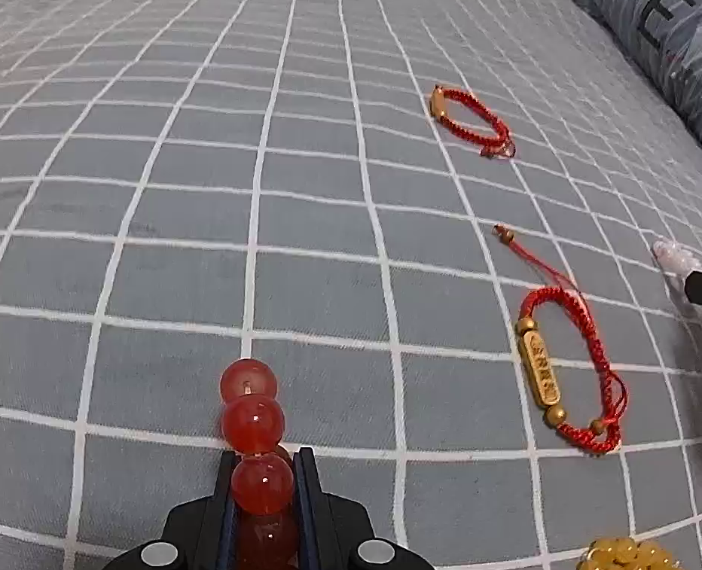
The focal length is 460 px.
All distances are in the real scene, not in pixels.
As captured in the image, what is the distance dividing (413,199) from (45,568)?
0.669 ft

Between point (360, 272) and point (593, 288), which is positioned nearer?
point (360, 272)

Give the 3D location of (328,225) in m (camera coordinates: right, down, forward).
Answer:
(-0.009, -0.024, 0.187)

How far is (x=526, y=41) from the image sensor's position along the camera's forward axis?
0.57 metres

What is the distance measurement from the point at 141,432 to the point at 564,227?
23.0 cm

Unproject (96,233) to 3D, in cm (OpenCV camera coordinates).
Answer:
(-9.5, -2.3, 15.8)

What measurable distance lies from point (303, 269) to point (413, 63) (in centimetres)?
27.6

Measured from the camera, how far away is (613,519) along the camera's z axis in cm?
13.7

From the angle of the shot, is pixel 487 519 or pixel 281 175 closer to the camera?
pixel 487 519

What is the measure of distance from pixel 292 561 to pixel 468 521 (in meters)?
0.06

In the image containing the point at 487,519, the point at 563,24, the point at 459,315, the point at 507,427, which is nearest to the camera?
the point at 487,519

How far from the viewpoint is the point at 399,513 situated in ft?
0.41

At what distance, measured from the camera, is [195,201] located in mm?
180

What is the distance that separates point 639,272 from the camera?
0.780 ft

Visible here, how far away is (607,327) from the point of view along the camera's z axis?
0.20 metres

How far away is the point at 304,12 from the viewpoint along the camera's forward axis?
0.41 meters

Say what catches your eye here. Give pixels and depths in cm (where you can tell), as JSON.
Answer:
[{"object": "red bead bracelet", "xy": [261, 481]}, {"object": "white grid", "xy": [193, 202], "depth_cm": 18.0}]

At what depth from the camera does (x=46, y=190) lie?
167mm
